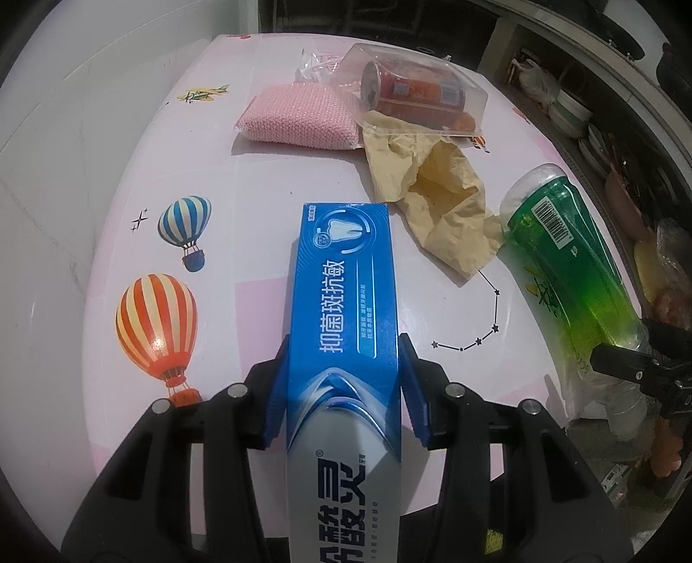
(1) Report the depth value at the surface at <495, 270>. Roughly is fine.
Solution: 17cm
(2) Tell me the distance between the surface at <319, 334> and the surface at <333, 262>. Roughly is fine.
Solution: 3cm
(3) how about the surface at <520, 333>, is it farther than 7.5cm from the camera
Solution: yes
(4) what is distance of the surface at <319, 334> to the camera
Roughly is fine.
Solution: 11cm
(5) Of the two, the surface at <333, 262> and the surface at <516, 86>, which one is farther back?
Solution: the surface at <516, 86>
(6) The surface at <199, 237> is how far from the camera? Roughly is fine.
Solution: 15cm
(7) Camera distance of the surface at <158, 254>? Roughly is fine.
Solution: 14cm
